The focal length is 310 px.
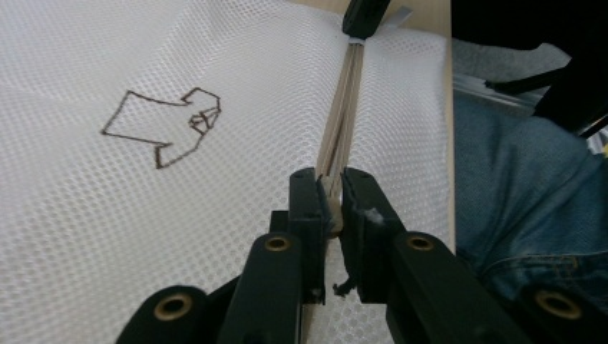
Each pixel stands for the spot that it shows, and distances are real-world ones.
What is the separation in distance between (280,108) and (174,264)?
0.115 meters

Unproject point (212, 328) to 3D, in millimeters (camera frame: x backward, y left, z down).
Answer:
(-61, 18, 31)

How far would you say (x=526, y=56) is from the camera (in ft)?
4.769

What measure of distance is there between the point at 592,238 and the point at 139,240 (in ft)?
1.008

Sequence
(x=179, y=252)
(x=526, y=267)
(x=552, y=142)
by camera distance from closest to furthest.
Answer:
(x=179, y=252)
(x=526, y=267)
(x=552, y=142)

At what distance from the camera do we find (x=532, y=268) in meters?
0.233

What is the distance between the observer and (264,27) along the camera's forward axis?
0.811ft

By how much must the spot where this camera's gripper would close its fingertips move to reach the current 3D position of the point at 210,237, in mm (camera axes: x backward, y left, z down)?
(-46, 58, 26)

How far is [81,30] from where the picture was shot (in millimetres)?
219

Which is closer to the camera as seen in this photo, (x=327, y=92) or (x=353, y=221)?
(x=353, y=221)

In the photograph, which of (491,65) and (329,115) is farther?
(491,65)

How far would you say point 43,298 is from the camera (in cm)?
13.6

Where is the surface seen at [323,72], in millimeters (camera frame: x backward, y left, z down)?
(-229, -14, -73)

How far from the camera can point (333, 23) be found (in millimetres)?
257

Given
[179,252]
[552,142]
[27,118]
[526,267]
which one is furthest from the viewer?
[552,142]

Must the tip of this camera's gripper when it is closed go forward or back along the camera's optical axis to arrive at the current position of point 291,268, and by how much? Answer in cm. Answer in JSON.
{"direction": "back", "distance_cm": 5.0}

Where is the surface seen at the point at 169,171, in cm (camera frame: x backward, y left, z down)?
(-17.5, 7.6, -0.1)

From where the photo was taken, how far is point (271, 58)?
232mm

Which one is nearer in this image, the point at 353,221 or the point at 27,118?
the point at 353,221

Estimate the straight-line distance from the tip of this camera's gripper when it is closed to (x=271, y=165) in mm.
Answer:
79

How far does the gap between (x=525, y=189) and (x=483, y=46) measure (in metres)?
1.469

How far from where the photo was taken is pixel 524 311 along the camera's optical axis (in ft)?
0.181

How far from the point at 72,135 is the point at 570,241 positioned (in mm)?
347

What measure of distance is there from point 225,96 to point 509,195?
0.252m

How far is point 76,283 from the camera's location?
14.1 cm

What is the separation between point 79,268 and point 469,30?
152.7 centimetres

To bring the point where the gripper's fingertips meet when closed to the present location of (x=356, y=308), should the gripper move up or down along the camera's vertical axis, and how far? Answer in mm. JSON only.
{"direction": "down", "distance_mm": 51}
